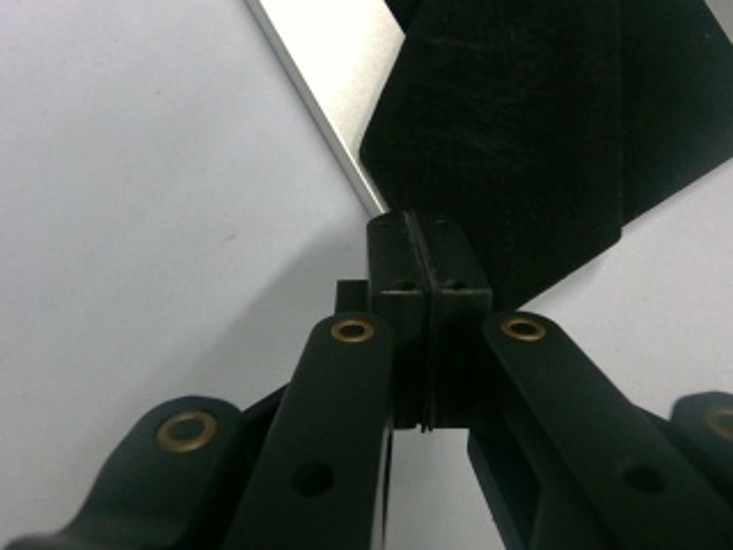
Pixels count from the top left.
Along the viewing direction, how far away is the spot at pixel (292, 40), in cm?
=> Approximately 11.9cm.
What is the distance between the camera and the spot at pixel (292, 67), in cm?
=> Around 11.8cm.
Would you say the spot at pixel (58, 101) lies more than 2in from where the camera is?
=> Yes.
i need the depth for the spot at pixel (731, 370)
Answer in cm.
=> That's 13.1cm.
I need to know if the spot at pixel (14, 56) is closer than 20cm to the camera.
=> Yes.
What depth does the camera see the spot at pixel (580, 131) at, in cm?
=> I'd say 13.0cm.
